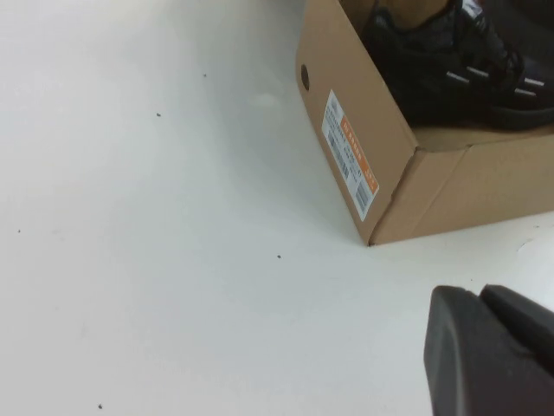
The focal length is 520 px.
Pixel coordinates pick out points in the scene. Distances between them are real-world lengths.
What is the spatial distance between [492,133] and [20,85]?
1.510 ft

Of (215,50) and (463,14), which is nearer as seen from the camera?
(463,14)

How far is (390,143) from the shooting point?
36.3cm

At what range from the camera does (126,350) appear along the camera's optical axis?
0.370 metres

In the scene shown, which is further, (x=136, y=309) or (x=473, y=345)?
(x=136, y=309)

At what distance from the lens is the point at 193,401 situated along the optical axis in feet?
1.168

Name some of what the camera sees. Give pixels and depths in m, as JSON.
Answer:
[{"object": "box", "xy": [480, 186], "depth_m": 0.396}]

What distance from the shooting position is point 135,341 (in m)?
0.374

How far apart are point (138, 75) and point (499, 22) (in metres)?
0.343

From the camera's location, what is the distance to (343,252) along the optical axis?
43.6 cm

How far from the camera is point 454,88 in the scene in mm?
482

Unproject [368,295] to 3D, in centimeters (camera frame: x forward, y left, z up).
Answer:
(41.6, -7.4, -6.0)

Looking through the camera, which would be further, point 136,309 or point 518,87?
point 518,87

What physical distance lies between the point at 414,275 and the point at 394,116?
0.143 metres

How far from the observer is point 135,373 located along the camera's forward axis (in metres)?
0.362

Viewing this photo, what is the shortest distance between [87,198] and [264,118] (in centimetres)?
18.2

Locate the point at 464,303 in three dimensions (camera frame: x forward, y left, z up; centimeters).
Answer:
(10.2, -3.7, -1.6)

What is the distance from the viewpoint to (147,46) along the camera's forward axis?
54.9cm
